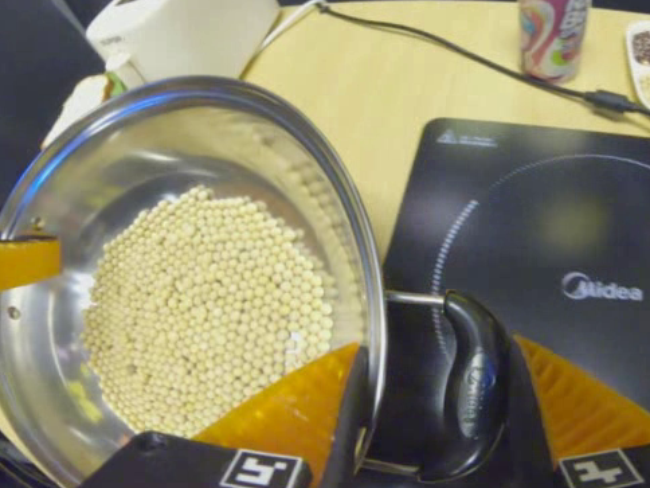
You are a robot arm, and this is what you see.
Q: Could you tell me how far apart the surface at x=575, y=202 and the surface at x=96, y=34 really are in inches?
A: 19.8
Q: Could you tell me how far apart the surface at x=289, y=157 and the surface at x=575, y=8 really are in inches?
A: 11.1
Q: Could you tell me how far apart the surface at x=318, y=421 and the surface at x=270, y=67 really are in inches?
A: 20.3
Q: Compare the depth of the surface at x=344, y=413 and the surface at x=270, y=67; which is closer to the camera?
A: surface at x=344, y=413
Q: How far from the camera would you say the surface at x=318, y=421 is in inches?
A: 4.2
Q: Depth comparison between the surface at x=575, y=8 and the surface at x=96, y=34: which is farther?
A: surface at x=96, y=34
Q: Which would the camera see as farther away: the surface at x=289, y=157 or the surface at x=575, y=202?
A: surface at x=575, y=202
